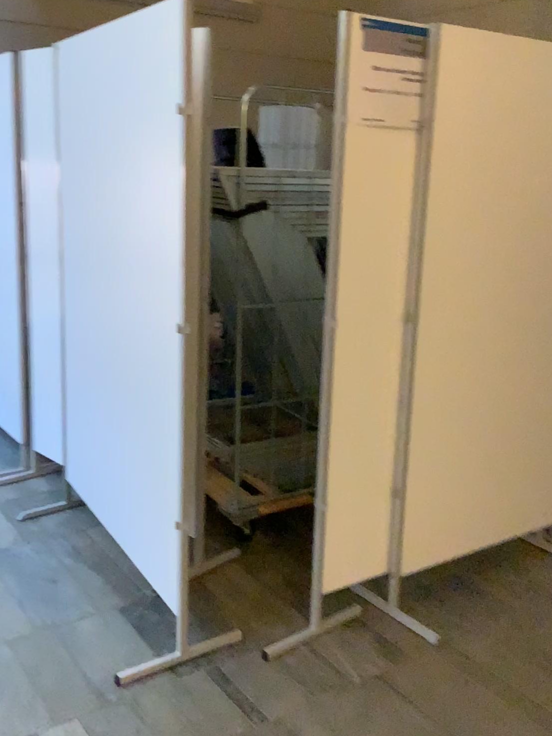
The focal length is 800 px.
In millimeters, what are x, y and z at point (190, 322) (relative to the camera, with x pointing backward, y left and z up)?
(-2607, 281, 150)

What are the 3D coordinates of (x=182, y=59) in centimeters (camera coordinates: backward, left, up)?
(-243, 29, 96)

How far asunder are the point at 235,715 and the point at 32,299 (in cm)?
212

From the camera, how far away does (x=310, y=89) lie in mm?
2936

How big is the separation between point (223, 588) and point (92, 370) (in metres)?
0.93

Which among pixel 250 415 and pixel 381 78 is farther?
pixel 250 415

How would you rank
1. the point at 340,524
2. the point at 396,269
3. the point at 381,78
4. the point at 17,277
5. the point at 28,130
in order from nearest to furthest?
the point at 381,78 → the point at 396,269 → the point at 340,524 → the point at 28,130 → the point at 17,277

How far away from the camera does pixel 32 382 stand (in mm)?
3772

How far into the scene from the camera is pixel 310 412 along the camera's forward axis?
131 inches

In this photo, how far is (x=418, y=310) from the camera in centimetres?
257

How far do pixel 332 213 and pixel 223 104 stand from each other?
648 millimetres

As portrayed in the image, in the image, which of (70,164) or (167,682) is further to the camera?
(70,164)

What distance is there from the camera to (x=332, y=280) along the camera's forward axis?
2422 mm

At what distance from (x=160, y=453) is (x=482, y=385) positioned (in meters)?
1.15

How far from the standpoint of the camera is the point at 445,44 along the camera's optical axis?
7.82ft

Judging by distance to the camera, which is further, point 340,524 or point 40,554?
point 40,554

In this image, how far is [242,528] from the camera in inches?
129

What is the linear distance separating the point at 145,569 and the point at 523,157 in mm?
1923

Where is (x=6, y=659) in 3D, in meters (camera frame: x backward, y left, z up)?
(-2.48, 0.82, -0.88)

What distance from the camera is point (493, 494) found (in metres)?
3.02

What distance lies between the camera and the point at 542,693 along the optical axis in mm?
2389

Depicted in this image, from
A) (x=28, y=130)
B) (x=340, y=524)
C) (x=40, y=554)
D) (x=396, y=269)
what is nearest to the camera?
(x=396, y=269)

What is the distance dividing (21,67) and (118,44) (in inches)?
47.5
